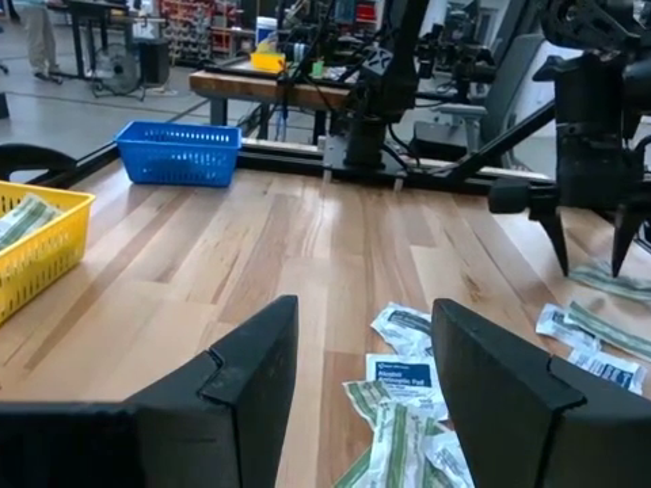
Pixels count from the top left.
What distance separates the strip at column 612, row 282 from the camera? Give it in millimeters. The strip at column 612, row 282 sits about 460 mm away.
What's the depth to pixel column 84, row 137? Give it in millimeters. About 3187 mm.
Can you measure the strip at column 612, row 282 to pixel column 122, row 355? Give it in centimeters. It's about 47.2 cm.
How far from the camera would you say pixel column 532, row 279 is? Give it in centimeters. Roughly 45.0 cm from the viewpoint.
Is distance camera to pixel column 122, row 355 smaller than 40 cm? Yep.
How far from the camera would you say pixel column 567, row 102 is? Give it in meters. I'd say 0.407 m.
